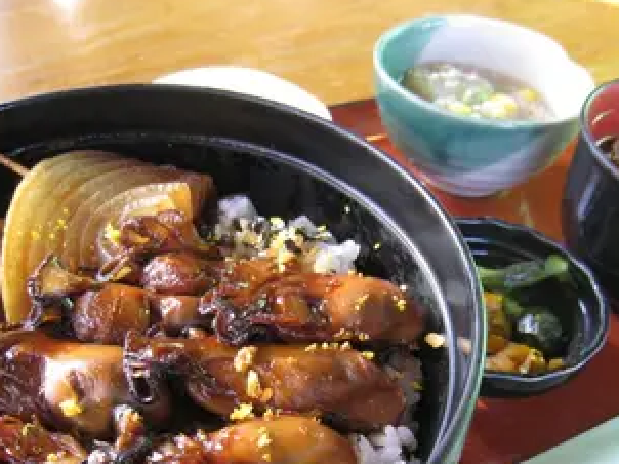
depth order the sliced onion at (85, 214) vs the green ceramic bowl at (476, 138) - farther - the green ceramic bowl
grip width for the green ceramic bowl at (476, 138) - 9 cm
